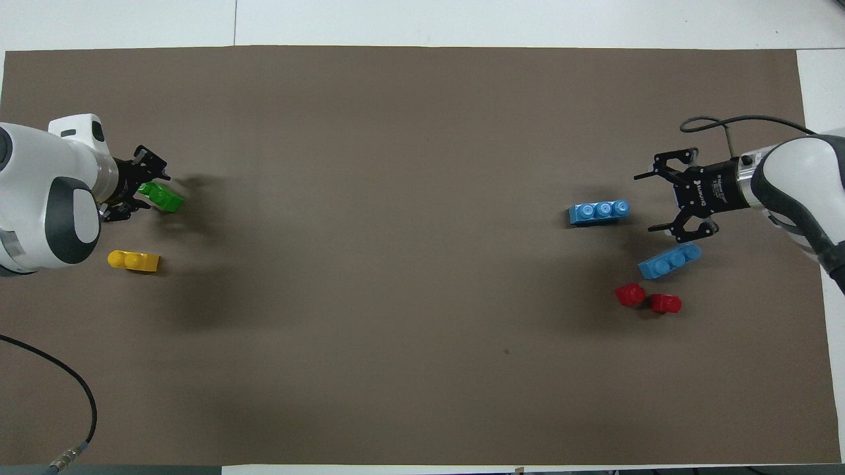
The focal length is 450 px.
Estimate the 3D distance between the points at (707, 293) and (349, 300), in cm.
66.8
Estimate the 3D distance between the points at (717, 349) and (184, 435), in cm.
98.5
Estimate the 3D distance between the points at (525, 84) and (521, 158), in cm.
15.1
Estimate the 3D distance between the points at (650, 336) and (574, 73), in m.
0.526
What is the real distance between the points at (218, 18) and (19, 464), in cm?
90.2
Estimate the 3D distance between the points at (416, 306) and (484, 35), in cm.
55.5
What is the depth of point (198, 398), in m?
0.816
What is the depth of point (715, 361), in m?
0.837
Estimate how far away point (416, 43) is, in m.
0.902
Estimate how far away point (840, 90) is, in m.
0.889
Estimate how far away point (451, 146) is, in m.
0.881
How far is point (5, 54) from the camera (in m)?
0.914
